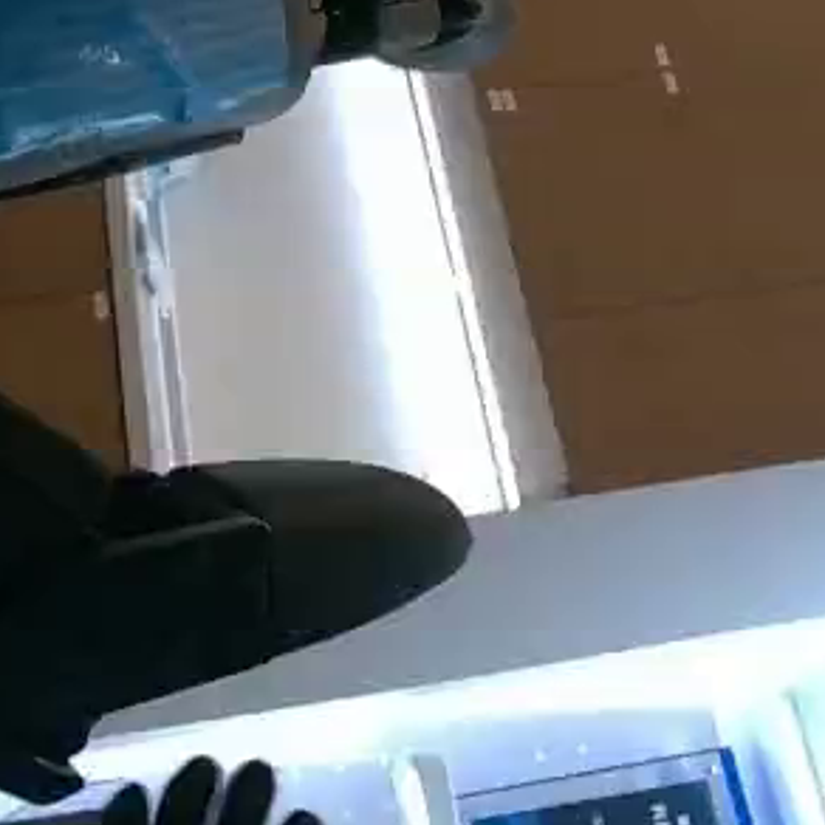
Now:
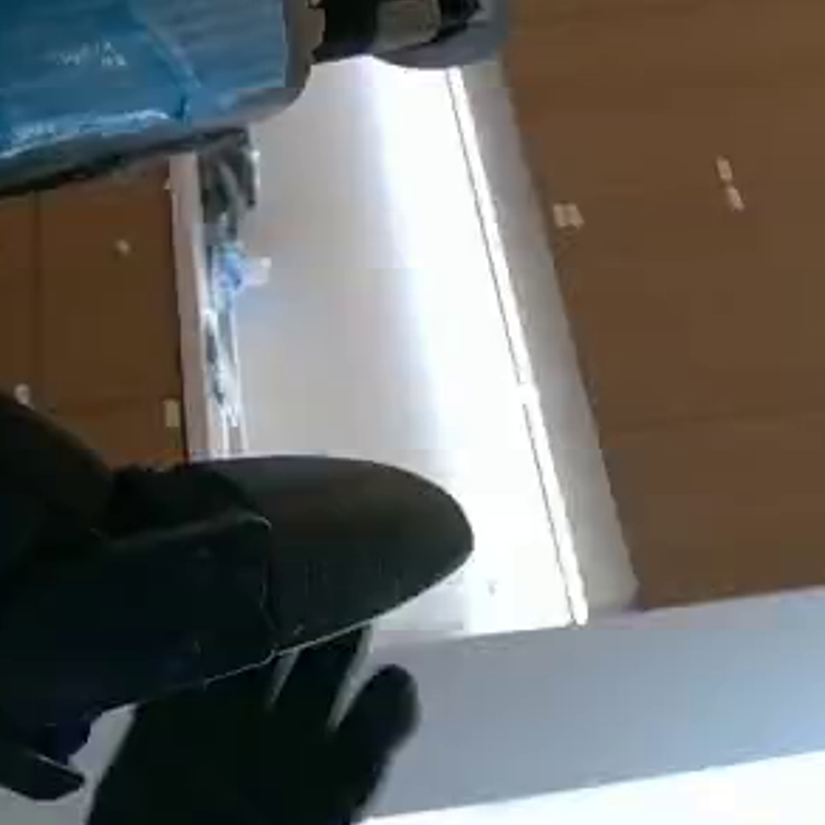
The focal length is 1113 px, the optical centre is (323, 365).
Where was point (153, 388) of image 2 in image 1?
[81, 283]
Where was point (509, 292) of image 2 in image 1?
[444, 180]
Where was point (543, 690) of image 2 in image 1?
[477, 575]
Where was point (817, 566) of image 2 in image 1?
[743, 450]
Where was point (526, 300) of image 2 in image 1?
[461, 188]
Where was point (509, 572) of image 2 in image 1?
[443, 460]
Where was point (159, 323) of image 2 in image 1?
[86, 212]
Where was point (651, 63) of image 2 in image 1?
out of view
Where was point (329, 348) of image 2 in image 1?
[261, 238]
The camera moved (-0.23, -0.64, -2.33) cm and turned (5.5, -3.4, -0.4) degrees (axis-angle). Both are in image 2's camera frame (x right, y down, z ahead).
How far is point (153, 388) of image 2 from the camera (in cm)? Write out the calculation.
In image 1: (81, 283)
Lens distortion: small
With the camera's turn undone = (81, 283) rotated by (-5.5, 3.4, 0.4) degrees = (150, 389)
Disparity in x = 150 - 153 = -3 px, too small to triangulate
Estimated depth ≈ 195.8 cm
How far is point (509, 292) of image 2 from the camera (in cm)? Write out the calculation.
In image 1: (444, 180)
Lens distortion: small
With the camera's turn undone = (444, 180) rotated by (-5.5, 3.4, 0.4) degrees = (511, 288)
Disparity in y = 288 - 292 = -4 px, too small to triangulate
Estimated depth ≈ 220.0 cm
